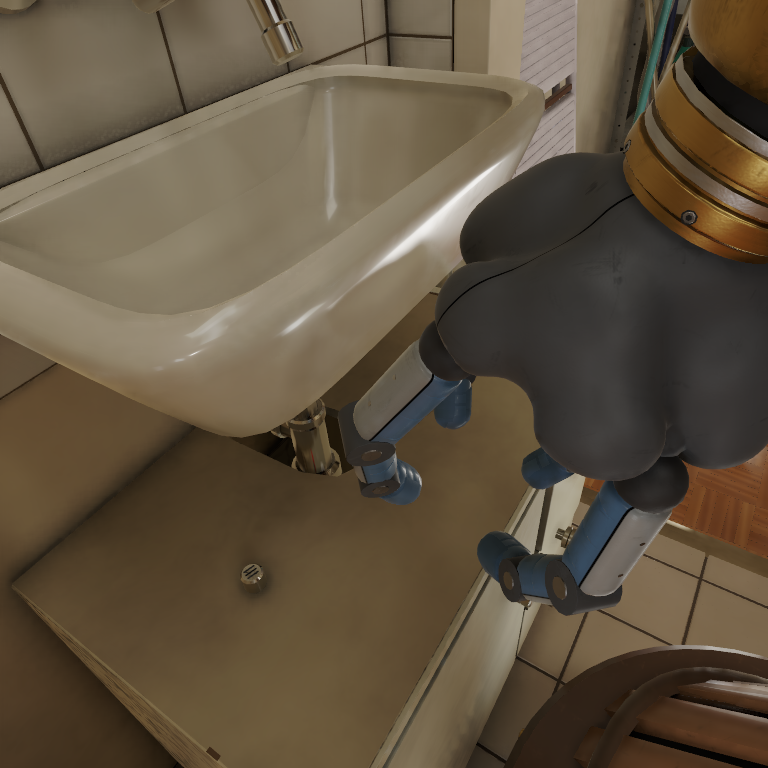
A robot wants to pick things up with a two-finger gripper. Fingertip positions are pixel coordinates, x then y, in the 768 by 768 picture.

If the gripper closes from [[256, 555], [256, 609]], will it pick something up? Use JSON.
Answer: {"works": true}

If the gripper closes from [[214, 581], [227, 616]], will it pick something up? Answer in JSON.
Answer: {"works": false, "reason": "misses"}

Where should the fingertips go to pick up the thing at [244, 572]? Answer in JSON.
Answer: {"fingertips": [[233, 592], [276, 571]]}

